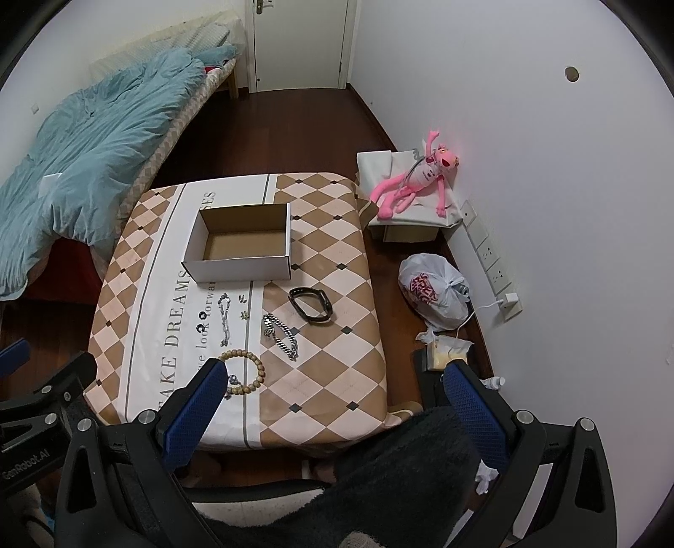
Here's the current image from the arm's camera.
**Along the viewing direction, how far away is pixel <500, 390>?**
70.4 cm.

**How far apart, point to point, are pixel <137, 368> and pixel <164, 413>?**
40.7 cm.

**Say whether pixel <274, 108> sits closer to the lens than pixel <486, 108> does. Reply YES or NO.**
NO.

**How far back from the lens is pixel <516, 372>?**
63.9 cm.

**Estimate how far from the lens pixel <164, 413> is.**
6.6 cm.

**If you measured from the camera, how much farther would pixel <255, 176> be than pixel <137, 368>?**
24.1 cm.

